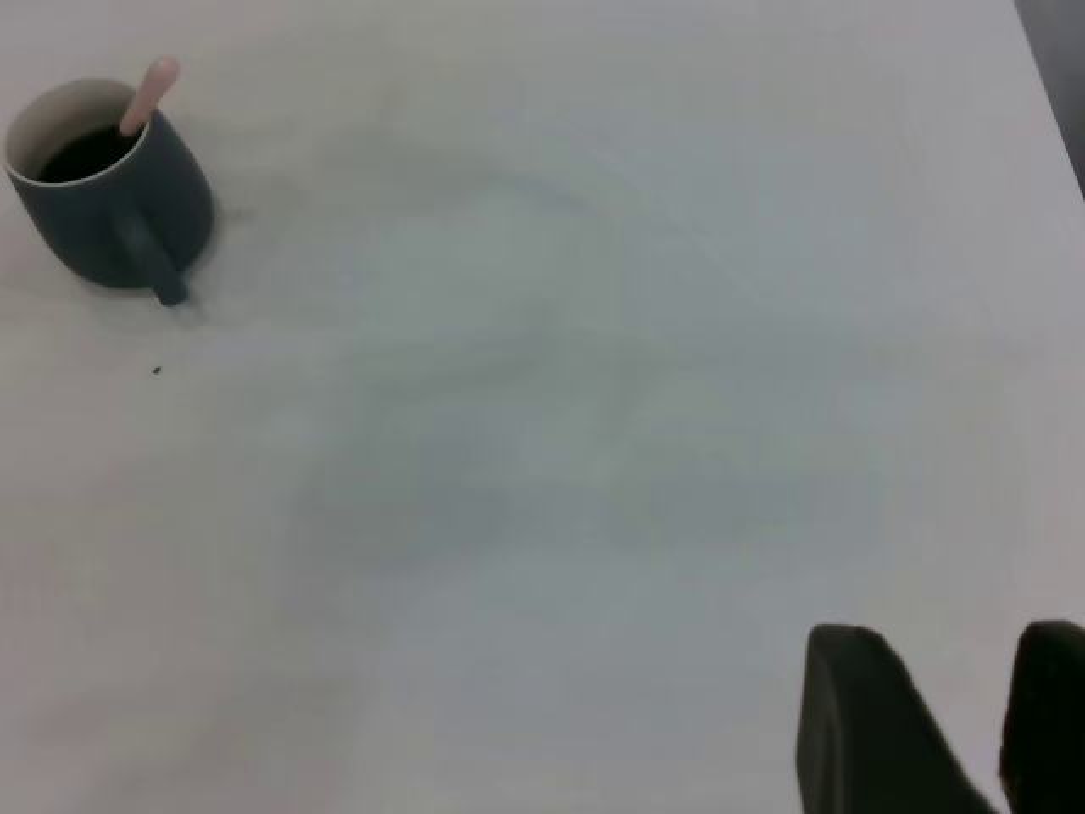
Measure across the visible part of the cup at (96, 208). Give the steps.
Real size ≈ 9.0 cm
Opposite edges: (46, 242), (187, 148)
Size in the image = sqrt((187 - 46)^2 + (242 - 148)^2) = 169 px
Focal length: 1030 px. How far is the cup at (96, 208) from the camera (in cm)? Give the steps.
Depth = focal length * real size / size in the image = 1030 * 9.0 / 169 = 54.9 cm
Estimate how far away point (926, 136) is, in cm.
63.4
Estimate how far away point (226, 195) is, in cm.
63.1
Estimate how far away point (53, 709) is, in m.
0.477
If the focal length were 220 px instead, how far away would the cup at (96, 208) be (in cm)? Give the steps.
Depth = focal length * real size / size in the image = 220 * 9.0 / 169 = 11.7 cm
